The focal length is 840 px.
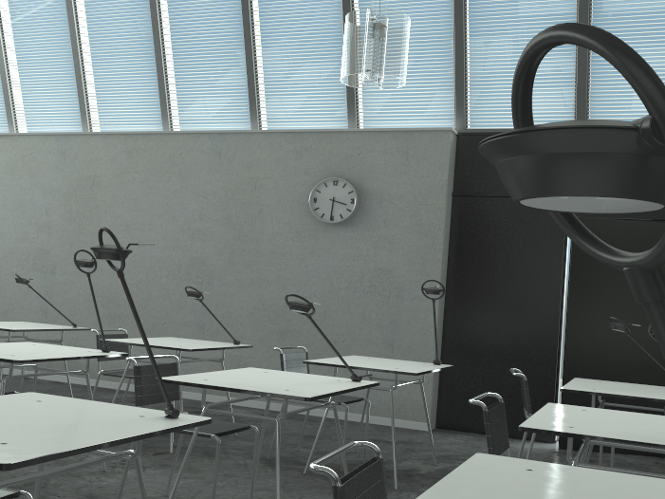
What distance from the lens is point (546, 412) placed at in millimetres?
3382

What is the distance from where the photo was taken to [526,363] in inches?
274

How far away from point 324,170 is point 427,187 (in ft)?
3.13

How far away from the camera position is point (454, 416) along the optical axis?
23.4 ft

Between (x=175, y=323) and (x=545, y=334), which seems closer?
(x=545, y=334)

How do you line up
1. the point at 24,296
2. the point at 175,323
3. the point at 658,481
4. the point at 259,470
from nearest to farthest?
the point at 658,481, the point at 259,470, the point at 175,323, the point at 24,296

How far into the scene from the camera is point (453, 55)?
23.7 feet

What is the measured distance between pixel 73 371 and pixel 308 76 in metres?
4.16

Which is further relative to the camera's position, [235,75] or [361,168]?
[235,75]

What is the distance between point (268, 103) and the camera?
7.91 meters

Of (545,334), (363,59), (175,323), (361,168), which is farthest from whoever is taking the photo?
(175,323)

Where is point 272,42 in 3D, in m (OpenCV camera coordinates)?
(-0.55, -1.92, 7.73)

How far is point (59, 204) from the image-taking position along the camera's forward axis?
8.50 meters

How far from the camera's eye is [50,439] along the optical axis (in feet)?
6.62

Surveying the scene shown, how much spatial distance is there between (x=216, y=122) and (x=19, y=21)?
253 cm

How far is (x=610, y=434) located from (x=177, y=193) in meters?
5.78

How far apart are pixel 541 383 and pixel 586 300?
79 centimetres

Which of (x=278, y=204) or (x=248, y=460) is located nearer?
(x=248, y=460)

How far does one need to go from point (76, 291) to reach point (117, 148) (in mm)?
1492

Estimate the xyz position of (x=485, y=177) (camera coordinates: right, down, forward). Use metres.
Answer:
(1.29, -0.61, 7.20)

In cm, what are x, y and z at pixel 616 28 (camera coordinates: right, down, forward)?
(224, -175, 674)

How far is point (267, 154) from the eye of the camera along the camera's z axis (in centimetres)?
773

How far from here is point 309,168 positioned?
24.8 feet
